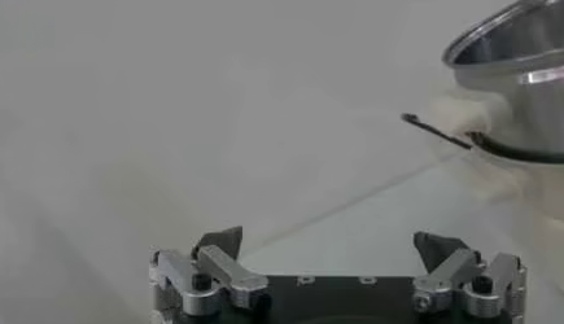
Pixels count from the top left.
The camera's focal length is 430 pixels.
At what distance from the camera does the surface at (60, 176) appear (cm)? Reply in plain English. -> Depth: 67.5 centimetres.
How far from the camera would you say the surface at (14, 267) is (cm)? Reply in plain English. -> I'd say 71.0 centimetres.
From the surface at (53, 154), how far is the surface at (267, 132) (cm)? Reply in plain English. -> Close to 32.6 centimetres.
